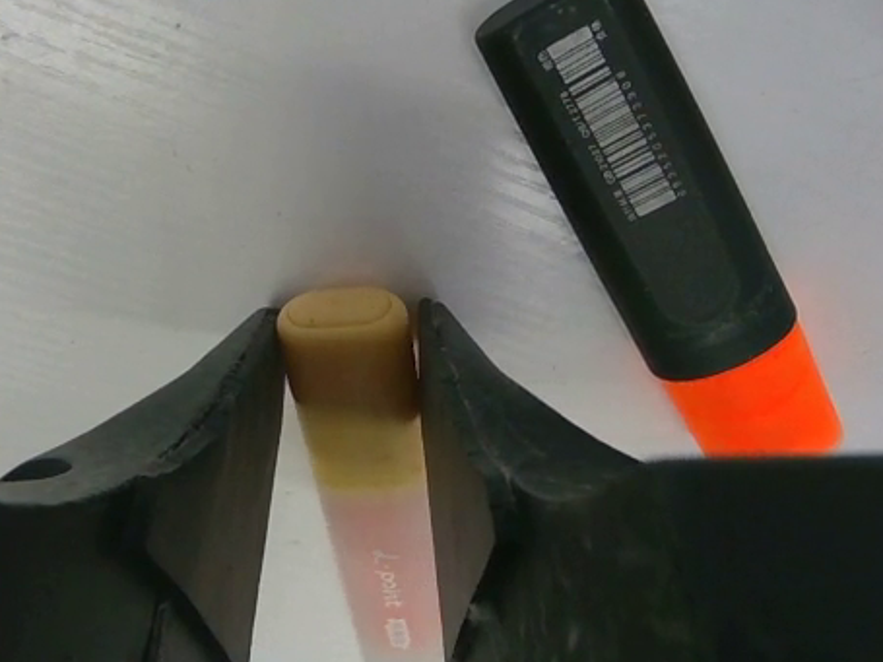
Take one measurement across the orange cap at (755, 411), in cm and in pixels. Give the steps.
True size ≈ 2.6 cm
Edges: (696, 437), (824, 382)
Size in pixels = sqrt((824 - 696)^2 + (437 - 382)^2) = 139 px
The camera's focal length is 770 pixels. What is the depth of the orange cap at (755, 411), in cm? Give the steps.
Distance from the camera = focal length * true size / size in pixels = 770 * 2.6 / 139 = 14.4 cm
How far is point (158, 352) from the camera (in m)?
0.152
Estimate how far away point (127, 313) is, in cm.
14.7
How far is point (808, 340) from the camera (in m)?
0.153
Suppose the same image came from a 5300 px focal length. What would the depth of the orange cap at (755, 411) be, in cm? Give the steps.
Distance from the camera = focal length * true size / size in pixels = 5300 * 2.6 / 139 = 99.1 cm
